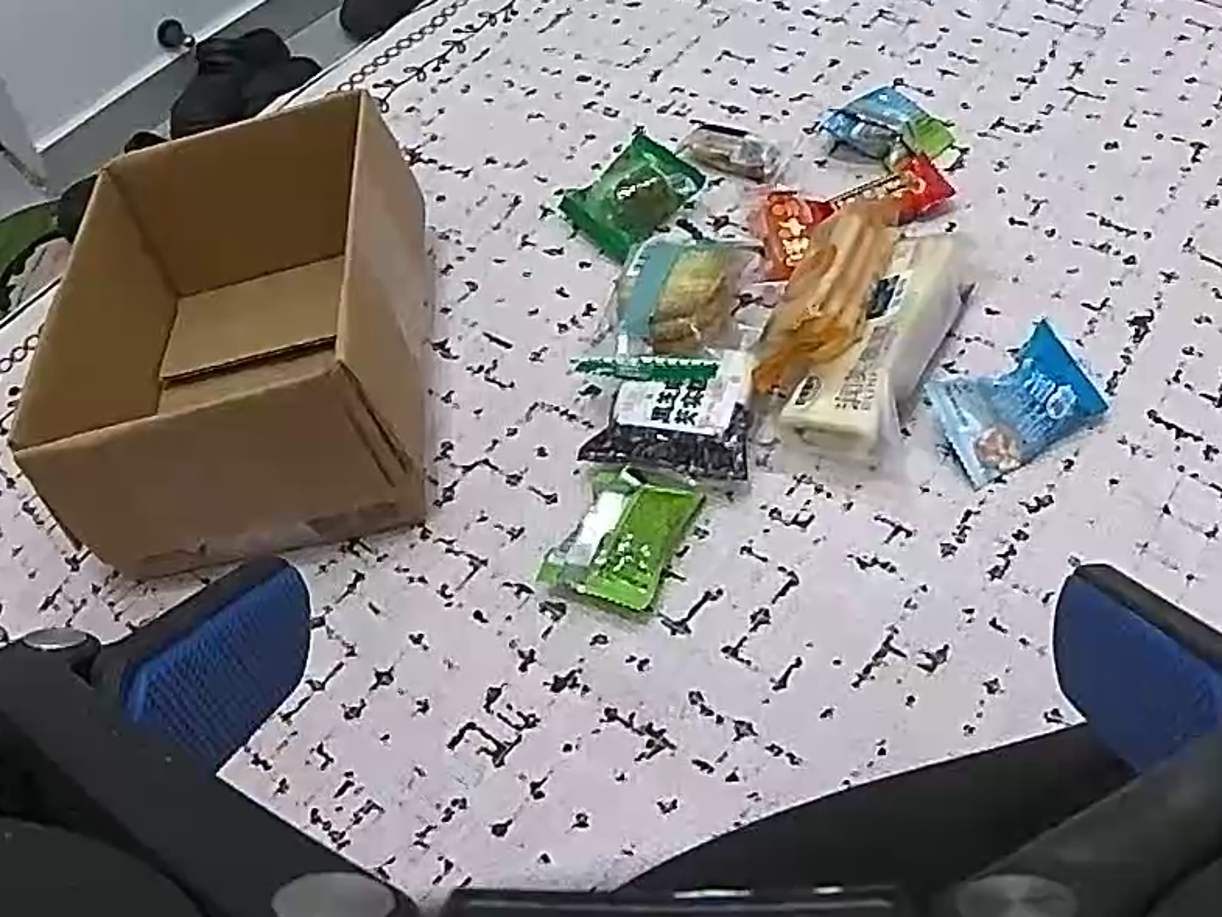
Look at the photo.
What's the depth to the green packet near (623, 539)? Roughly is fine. 42cm
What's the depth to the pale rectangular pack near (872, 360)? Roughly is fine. 45cm
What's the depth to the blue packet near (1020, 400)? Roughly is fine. 43cm
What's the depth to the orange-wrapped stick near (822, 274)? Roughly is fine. 47cm
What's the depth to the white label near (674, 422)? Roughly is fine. 46cm
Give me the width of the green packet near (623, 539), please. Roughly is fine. 4cm
